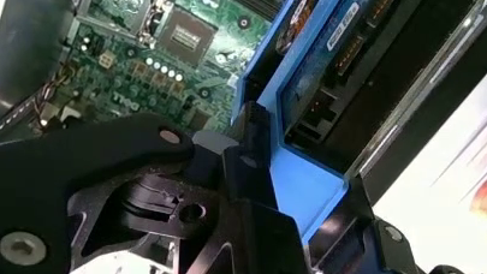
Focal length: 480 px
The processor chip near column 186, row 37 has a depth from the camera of 42.2 cm.
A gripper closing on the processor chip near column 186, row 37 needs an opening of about 4.1 cm.
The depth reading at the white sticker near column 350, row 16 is 13.6 cm.
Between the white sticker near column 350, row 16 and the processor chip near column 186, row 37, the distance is 31.2 cm.
